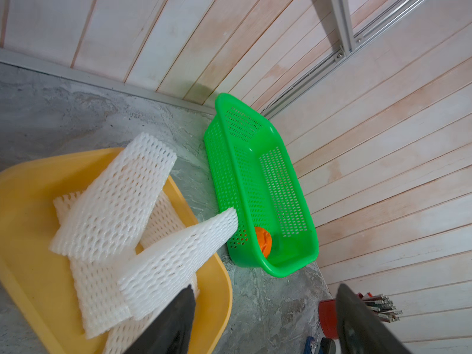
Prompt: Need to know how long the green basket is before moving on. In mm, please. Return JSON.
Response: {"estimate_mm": 354}

